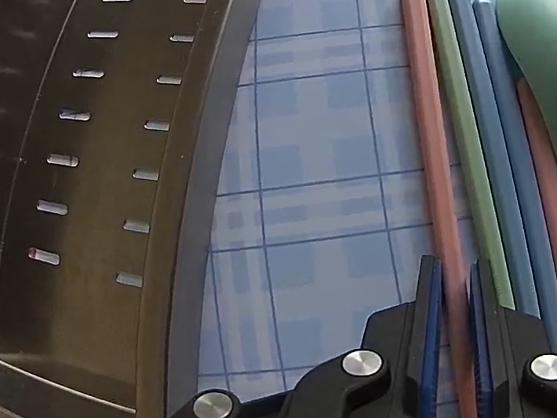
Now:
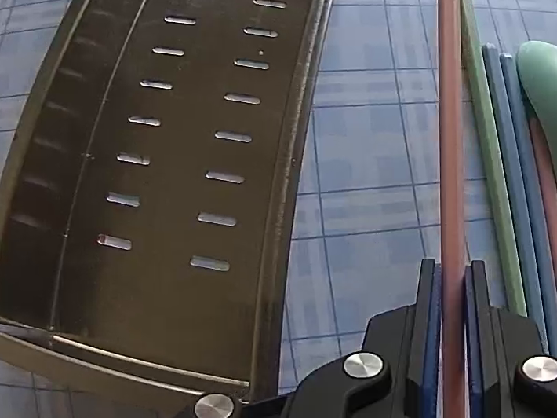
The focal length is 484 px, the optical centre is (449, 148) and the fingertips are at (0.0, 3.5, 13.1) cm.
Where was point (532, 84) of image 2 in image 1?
[514, 34]
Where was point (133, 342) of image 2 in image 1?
[63, 366]
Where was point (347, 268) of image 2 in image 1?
[294, 283]
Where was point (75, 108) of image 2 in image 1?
[5, 106]
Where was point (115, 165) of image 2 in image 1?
[45, 168]
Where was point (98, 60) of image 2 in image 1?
[31, 52]
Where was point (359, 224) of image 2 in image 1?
[312, 228]
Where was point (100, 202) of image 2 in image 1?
[32, 211]
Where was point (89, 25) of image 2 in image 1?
[20, 13]
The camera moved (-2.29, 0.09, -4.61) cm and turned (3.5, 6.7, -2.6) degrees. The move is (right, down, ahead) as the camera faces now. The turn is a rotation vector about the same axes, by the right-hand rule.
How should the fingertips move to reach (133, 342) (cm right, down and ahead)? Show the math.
Match in image 1: (63, 366)
Lens distortion: too large to triangulate
Depth by eye ~ 12.7 cm
Right of the camera ~ -10.6 cm
Down from the camera ~ 6.5 cm
Offset = (right, down, depth) - fingertips = (-10.6, 6.5, 12.7) - (0.0, 3.5, 13.1) = (-10.6, 3.0, -0.4) cm
If I closed now, would that point be between the fingertips? no
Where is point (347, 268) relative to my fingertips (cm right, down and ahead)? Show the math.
Match in image 1: (294, 283)
Lens distortion: large, but it mostly cancels out here
Corrected for the turn = (294, 283) rotated by (-3.5, -6.7, 2.6) degrees = (218, 314)
Disparity in x = 218 - 347 = -129 px
Pixels from centre = 218 - 449 = -231 px
Depth = (focal length * move right - pixels from centre * move ahead) / disparity = (484 * (-2.29) - (-231) * (-4.61)) / (-129) = (-1108.36 - 1064.91) / (-129) = -2173.27 / (-129) = 16.8 cm
Right of the camera ~ -3.7 cm
Down from the camera ~ 4.3 cm
Offset = (right, down, depth) - fingertips = (-3.7, 4.3, 16.8) - (0.0, 3.5, 13.1) = (-3.7, 0.8, 3.7) cm
If I closed now, would that point be between the fingertips? no
